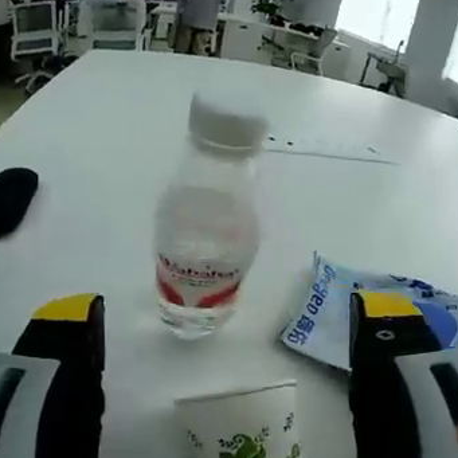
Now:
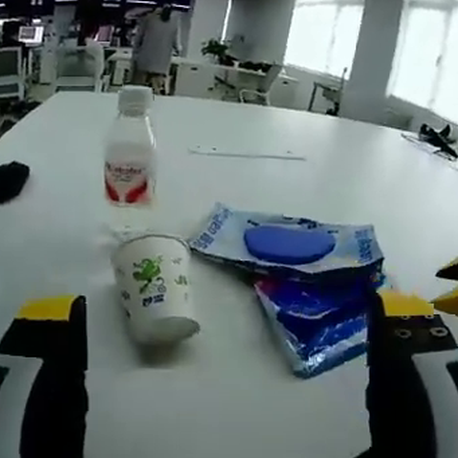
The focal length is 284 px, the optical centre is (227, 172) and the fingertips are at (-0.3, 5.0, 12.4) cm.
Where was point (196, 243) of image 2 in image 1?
[293, 336]
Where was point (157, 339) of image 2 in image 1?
out of view
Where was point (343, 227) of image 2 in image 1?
out of view
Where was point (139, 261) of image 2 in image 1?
[229, 437]
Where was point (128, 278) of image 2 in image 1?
[211, 457]
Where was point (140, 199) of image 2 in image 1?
[220, 303]
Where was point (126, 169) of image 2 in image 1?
[204, 273]
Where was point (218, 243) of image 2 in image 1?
[319, 329]
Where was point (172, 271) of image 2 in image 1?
[282, 446]
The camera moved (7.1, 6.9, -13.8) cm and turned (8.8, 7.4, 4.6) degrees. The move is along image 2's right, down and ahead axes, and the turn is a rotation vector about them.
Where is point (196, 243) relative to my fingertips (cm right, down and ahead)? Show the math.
Same point in image 1: (293, 336)
Lens distortion: too large to triangulate
Estimated depth ≈ 31.1 cm
Right of the camera ≈ -3.5 cm
Down from the camera ≈ 8.0 cm
Offset = (right, down, depth) − fingertips = (-3.5, 8.0, 31.1) − (-0.3, 5.0, 12.4) = (-3.2, 3.0, 18.7) cm
Between the fingers? no
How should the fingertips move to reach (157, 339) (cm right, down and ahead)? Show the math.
Same point in image 1: out of view, so can't triangulate
Estimated depth ≈ 18.4 cm
Right of the camera ≈ -5.3 cm
Down from the camera ≈ 12.7 cm
Offset = (right, down, depth) − fingertips = (-5.3, 12.7, 18.4) − (-0.3, 5.0, 12.4) = (-5.0, 7.7, 6.0) cm
Between the fingers? no
